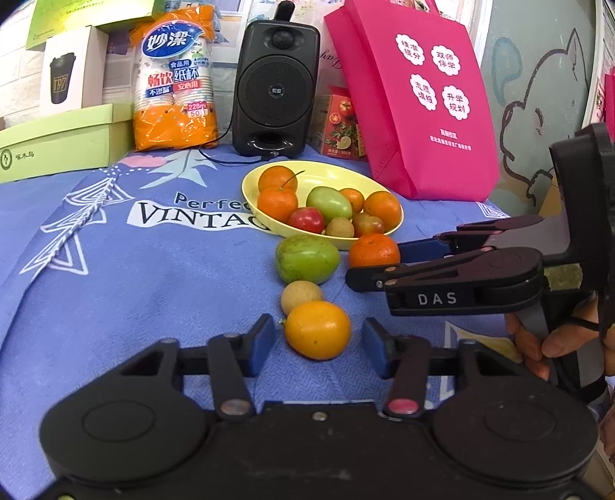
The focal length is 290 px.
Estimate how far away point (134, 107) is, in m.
0.352
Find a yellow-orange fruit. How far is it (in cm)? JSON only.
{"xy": [316, 329], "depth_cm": 14.3}
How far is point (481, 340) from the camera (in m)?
0.175
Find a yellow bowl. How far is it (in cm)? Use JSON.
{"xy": [338, 172], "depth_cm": 38.8}
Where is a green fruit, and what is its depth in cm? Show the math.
Location: (307, 258)
Edge pixels: (275, 259), (340, 260)
Size in the image = √((340 - 275)² + (260 - 259)²) = 65 px
Actual size ≈ 4.7 cm
Depth = focal length × actual size / size in the image = 290 × 4.7 / 65 = 21.0 cm
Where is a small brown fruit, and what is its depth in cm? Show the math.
Location: (301, 297)
Edge pixels: (280, 303), (317, 286)
Size in the image = √((317 - 280)² + (303 - 286)²) = 41 px
Actual size ≈ 2.5 cm
Depth = focal length × actual size / size in the image = 290 × 2.5 / 41 = 17.7 cm
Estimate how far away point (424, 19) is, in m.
0.407
